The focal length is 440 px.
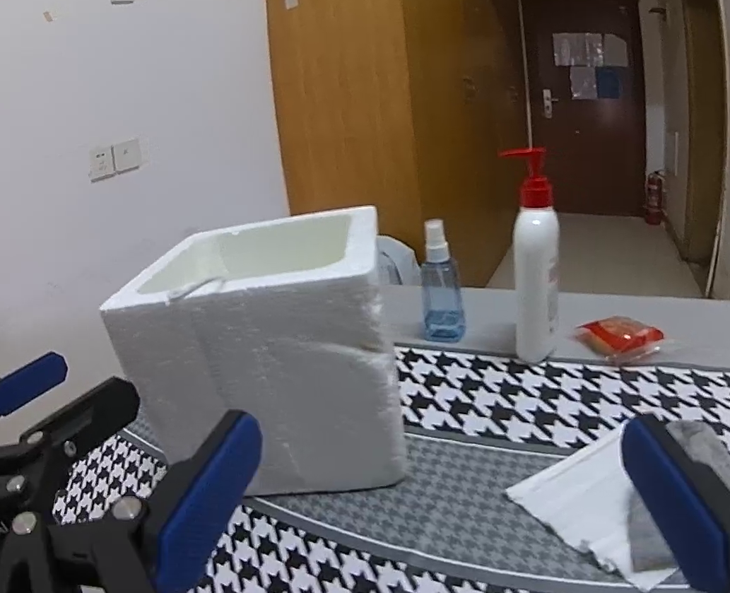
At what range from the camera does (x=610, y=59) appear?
109.99 inches

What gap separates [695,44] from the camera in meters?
1.669

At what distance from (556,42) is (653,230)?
1819 millimetres

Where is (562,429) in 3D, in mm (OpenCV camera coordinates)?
(152, 106, 304)

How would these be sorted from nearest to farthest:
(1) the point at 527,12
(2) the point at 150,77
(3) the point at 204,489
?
(3) the point at 204,489 → (2) the point at 150,77 → (1) the point at 527,12

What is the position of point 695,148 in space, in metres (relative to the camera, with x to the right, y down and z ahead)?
(1.965, -0.916, 1.948)

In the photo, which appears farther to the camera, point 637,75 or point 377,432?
point 637,75

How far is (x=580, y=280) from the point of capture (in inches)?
88.64

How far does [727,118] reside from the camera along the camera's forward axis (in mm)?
1296

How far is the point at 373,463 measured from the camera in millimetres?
277

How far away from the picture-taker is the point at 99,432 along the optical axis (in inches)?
5.15

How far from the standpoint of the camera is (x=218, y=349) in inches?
9.55

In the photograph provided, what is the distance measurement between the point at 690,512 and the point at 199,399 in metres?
0.262

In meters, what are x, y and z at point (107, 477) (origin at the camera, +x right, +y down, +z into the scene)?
(-0.248, 0.164, 0.326)

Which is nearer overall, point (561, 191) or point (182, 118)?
point (182, 118)

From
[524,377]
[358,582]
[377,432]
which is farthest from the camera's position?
[524,377]

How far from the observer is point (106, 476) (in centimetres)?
32.8

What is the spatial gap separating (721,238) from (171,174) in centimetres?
230.5

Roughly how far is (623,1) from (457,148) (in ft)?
8.411

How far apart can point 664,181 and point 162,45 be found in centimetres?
357.1

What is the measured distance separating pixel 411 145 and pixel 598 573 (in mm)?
1413

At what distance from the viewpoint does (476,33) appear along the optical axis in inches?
76.91

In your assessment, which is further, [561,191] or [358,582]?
[561,191]
